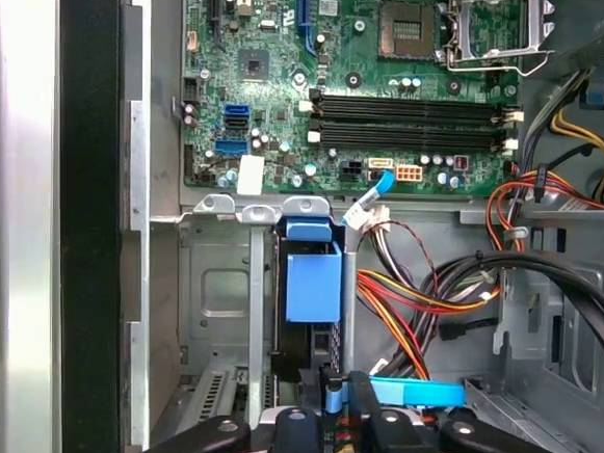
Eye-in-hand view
Along the viewing direction, how far away is the spot at 299,248?
Approx. 6 inches.
I want to know how far the spot at 361,22 is from the camera.
Approx. 12 inches.
Can you tell how far the spot at 462,394 is from the camera?
Approx. 6 inches.
Estimate the camera's range to the spot at 44,399.
Approx. 12 inches.
